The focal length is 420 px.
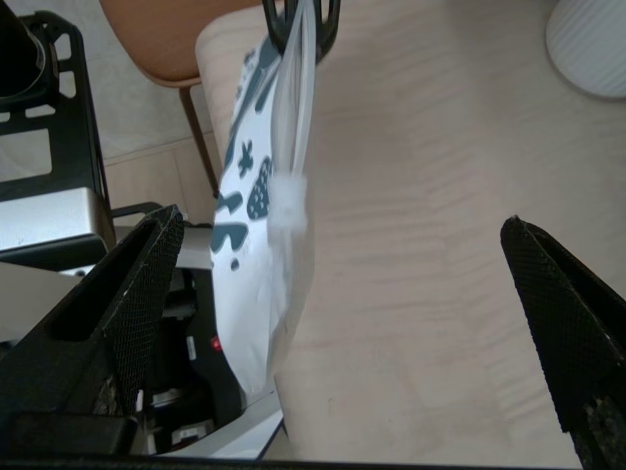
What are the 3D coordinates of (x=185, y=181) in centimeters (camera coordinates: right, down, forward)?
(-34.5, -14.5, 113.6)

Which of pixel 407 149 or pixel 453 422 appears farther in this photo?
pixel 407 149

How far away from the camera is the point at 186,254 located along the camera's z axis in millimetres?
821

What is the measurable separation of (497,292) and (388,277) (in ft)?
0.24

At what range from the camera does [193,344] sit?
2.571 feet

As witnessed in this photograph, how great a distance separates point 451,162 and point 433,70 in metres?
0.07

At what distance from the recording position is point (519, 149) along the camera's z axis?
300 mm

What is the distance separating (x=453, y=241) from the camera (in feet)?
0.93

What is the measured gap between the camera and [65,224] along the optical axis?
0.44m

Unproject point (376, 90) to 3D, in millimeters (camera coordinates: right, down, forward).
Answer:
(47, -106, 309)

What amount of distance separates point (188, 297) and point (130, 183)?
1.523ft

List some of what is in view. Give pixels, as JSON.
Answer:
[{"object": "bag", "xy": [274, 215]}]

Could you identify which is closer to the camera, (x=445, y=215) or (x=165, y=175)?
(x=445, y=215)

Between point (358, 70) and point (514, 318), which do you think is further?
point (358, 70)

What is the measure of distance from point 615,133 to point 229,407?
0.70m

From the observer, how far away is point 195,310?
0.83 m

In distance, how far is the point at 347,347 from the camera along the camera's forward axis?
0.866ft

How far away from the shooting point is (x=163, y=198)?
1127 millimetres
